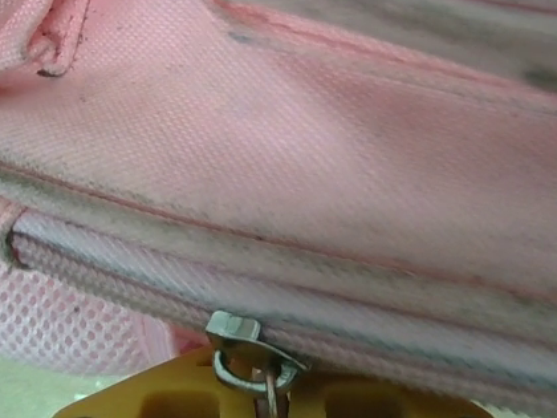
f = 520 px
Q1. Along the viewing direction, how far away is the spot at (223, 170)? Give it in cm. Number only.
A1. 8.7

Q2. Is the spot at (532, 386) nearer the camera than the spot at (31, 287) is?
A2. Yes

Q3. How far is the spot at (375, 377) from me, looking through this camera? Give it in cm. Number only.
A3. 7.4

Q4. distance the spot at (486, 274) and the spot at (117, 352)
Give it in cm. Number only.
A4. 7.1

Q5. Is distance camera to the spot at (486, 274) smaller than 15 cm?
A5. Yes

